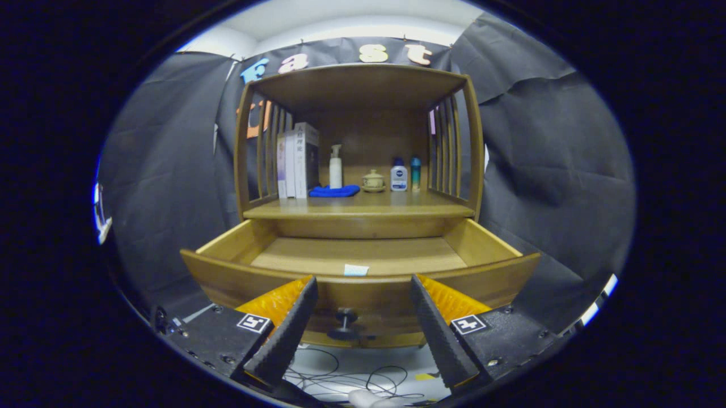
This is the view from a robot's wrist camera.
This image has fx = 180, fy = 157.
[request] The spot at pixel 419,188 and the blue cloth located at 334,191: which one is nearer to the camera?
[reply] The blue cloth located at 334,191
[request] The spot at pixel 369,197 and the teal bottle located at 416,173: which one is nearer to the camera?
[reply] The spot at pixel 369,197
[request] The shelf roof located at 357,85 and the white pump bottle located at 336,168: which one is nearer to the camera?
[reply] The shelf roof
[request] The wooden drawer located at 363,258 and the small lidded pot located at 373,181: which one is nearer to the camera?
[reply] The wooden drawer
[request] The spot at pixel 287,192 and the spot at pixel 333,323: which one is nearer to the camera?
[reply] The spot at pixel 333,323
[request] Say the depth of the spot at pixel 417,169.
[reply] 65.2 centimeters
